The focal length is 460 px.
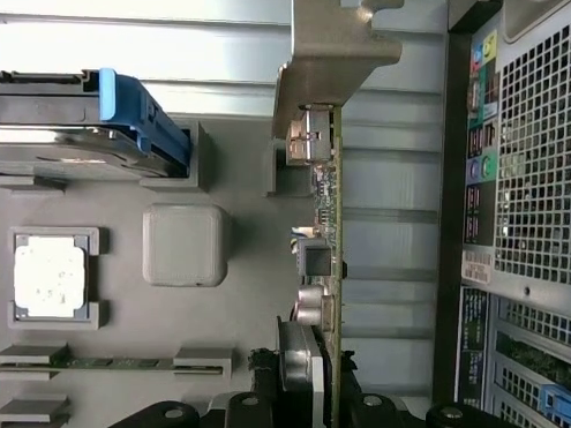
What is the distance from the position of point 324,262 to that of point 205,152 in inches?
6.43

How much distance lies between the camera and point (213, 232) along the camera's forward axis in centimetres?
15.7

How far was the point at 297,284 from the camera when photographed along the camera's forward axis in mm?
299

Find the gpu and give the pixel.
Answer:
(325, 217)

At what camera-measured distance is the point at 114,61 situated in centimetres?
30.2

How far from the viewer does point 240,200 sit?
299 mm

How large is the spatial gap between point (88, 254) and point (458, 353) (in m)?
0.244

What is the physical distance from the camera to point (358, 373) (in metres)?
0.302

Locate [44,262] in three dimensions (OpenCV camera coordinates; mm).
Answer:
(-150, 30, 276)

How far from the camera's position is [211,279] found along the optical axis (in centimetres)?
15.7

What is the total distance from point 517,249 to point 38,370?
0.278 m

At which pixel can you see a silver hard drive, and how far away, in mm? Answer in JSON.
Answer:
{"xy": [36, 135], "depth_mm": 149}

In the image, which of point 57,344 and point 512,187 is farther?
point 57,344

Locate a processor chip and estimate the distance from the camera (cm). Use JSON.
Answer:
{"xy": [53, 276], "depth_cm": 27.6}

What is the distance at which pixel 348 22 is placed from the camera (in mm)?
102

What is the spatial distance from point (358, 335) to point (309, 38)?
9.41 inches

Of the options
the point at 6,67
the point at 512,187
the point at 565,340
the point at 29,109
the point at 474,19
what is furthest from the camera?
the point at 6,67

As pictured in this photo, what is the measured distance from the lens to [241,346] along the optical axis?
0.971 ft

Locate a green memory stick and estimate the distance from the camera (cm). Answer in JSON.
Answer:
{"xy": [111, 361], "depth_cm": 28.1}

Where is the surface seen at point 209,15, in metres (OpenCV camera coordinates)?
(-0.050, -0.131, 0.304)

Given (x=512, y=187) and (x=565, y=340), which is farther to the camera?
(x=512, y=187)
